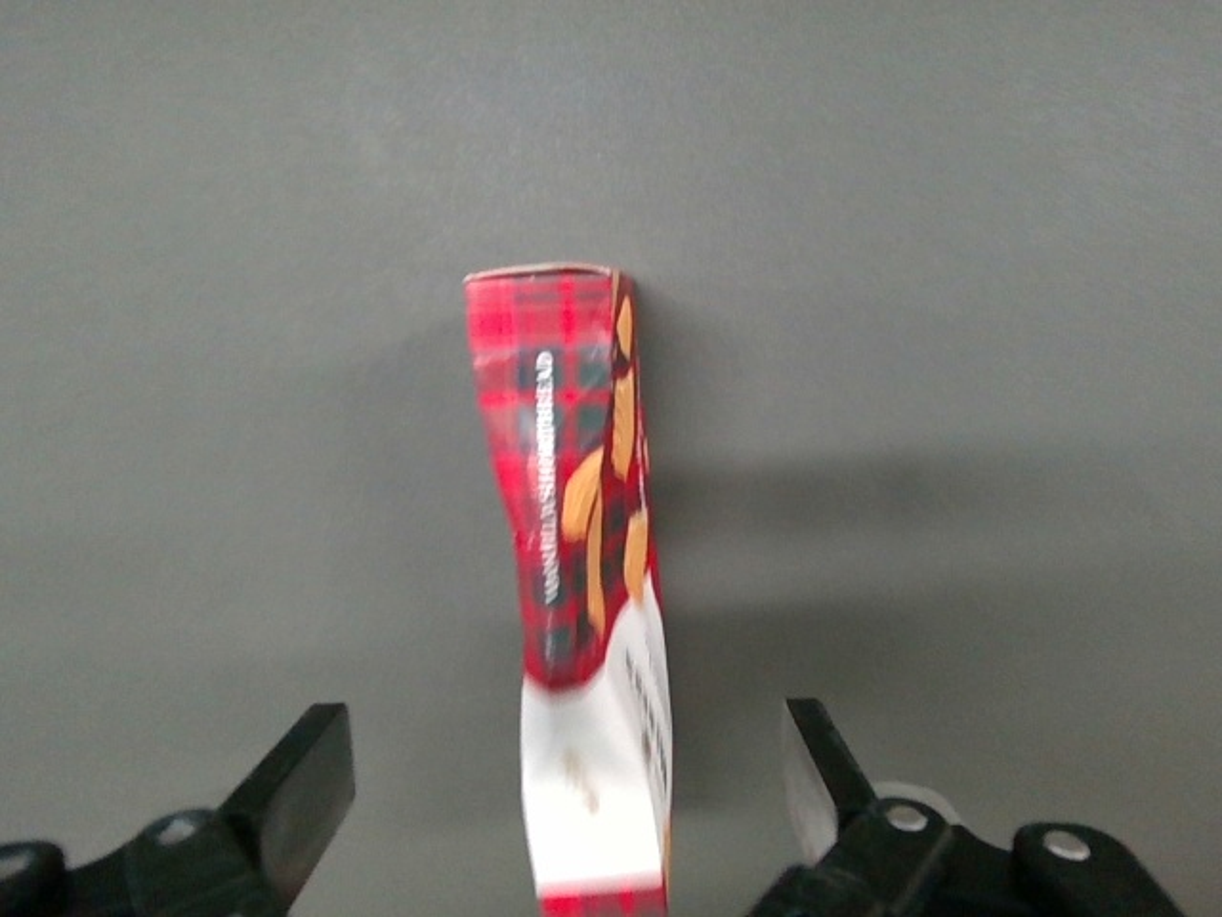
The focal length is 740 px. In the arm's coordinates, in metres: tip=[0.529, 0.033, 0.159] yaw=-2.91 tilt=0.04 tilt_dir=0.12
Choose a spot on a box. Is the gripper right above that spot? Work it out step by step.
Box: pixel (575, 518)
Going straight down, the gripper lands at: (581, 617)
Gap right in the picture ≈ -0.001 m
Gap up in the picture ≈ 0.030 m
Picture right, in the arm's axes = (cos(yaw), sin(yaw)) = (cos(-2.91), sin(-2.91)) = (-0.973, -0.230)
Picture up, in the arm's axes = (-sin(yaw), cos(yaw)) = (0.230, -0.973)
Move = gap right × picture right + gap up × picture up = -0.001 × (-0.973, -0.230) + 0.030 × (0.230, -0.973) = (0.008, -0.029) m
Target = tip + move = (0.529, 0.033) + (0.008, -0.029) = (0.537, 0.004) m
Length of the move = √(0.008² + (-0.029)²) = 0.030 m
Lined up (within 0.02 m)? 0.030 ≥ 0.02, so no
